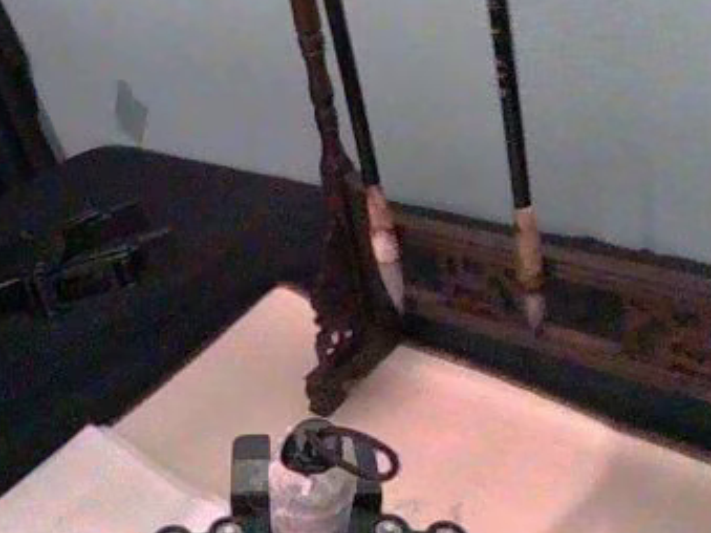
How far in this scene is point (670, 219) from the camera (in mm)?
533

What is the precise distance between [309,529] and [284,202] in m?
0.582

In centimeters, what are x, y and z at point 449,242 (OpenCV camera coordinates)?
(4.6, -1.3, 41.7)

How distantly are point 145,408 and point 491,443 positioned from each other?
21.4 cm

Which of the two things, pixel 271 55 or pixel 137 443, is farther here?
pixel 271 55

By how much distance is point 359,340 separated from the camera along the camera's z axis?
0.489 meters

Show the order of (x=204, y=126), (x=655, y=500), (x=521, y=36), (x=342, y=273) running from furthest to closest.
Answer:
(x=204, y=126) > (x=521, y=36) > (x=342, y=273) > (x=655, y=500)

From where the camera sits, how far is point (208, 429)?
1.607 ft

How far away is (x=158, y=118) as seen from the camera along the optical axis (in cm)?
85.2

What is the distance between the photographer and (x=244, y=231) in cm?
68.3

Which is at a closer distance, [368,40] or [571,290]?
[571,290]

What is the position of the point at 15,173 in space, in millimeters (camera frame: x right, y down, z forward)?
(-426, -117, 991)

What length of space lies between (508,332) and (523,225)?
7.4 cm

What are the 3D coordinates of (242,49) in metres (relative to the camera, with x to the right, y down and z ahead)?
(-0.099, -0.190, 0.703)

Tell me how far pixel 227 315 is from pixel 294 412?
0.395 ft

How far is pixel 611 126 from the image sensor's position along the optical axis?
1.714ft

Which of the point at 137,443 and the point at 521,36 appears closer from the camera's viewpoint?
the point at 137,443

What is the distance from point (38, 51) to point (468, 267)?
717mm

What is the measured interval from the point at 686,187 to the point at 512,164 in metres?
0.210

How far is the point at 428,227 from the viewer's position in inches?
16.65

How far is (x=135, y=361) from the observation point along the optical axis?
56.1 cm

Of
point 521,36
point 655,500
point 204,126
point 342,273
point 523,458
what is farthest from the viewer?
point 204,126

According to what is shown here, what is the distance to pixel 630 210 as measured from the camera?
1.800 feet
